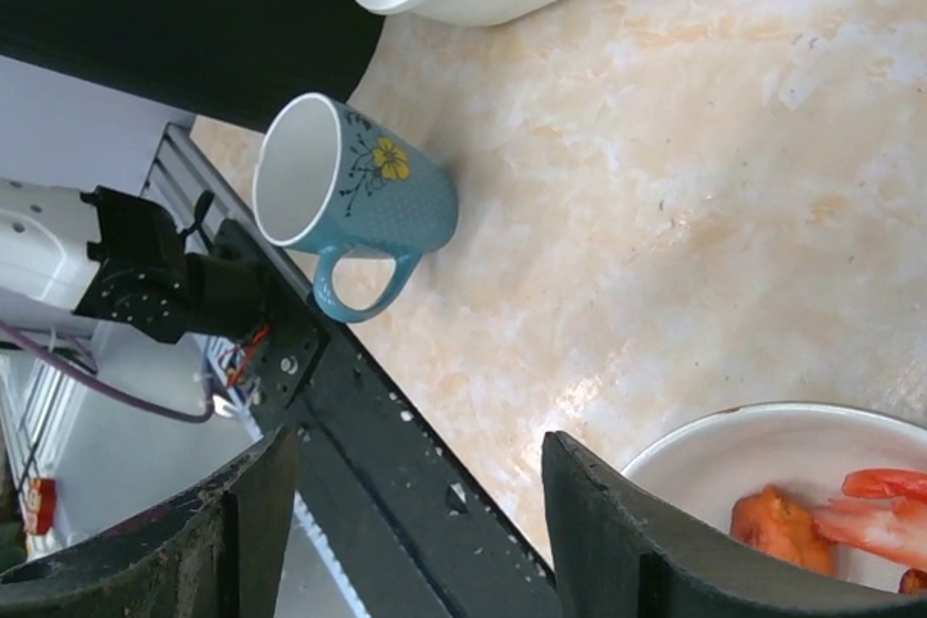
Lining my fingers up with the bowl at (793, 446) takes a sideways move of 13.0 centimetres to the right.
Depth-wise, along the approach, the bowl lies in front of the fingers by 4.3 centimetres.
